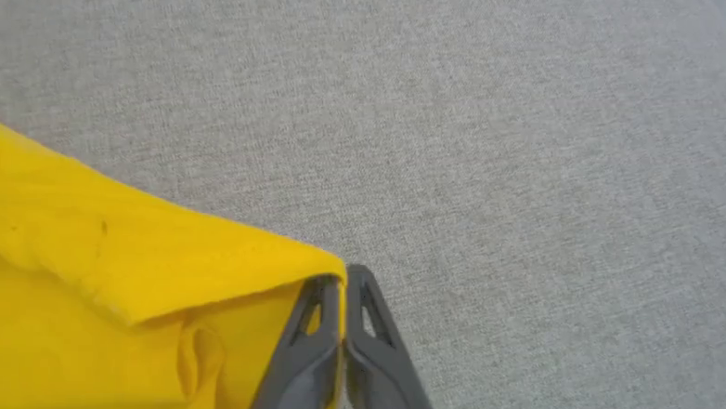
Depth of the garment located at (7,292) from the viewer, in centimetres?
The garment located at (7,292) sits about 12.8 centimetres away.

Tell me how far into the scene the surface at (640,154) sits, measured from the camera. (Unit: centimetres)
Approximately 20.3 centimetres.

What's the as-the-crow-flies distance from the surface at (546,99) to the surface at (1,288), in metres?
It comes to 0.213 metres.

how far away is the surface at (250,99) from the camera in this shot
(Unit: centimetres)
18.1 centimetres, roughly.

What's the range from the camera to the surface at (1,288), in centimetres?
Roughly 12.8 centimetres from the viewpoint.

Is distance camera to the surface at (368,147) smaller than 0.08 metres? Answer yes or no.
No.

